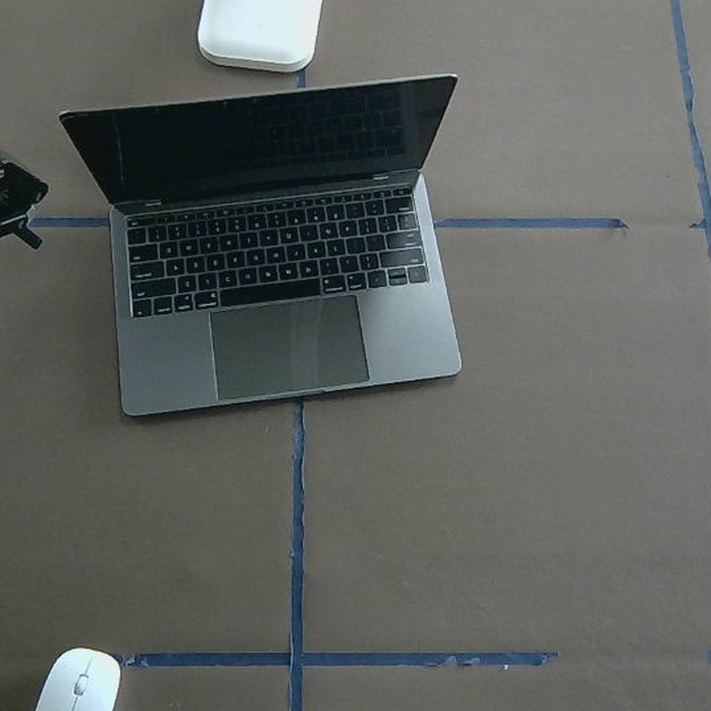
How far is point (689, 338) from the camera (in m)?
0.858
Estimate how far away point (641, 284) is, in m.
0.880
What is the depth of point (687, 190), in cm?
91.2
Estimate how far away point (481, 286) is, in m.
0.874
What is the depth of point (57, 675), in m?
0.730
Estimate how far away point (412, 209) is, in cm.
89.4
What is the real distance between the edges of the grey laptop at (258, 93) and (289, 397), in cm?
30.6
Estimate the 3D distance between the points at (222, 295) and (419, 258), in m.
0.189
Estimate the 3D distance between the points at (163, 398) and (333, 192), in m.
0.258
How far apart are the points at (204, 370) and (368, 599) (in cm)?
24.5
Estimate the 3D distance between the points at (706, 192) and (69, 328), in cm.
63.0
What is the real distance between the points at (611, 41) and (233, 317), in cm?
50.2
